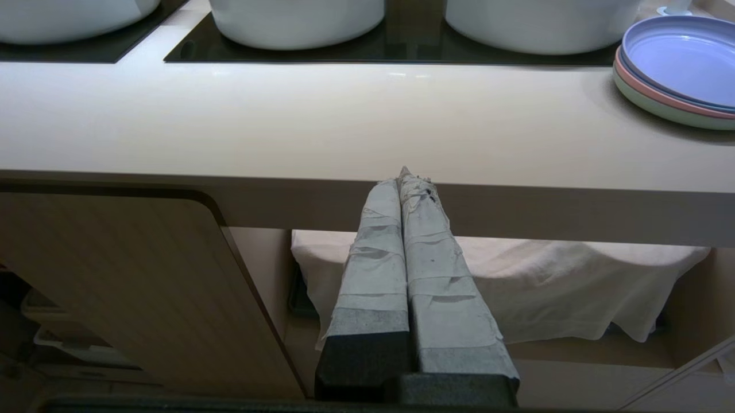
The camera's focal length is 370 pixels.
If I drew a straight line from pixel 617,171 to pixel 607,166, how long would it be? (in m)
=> 0.01 meters
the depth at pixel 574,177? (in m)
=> 0.38 meters
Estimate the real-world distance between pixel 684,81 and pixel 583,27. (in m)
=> 0.15 meters
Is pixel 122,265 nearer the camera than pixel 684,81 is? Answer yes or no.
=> No
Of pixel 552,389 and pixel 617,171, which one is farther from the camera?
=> Pixel 552,389
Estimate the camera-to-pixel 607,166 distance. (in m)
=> 0.40 meters
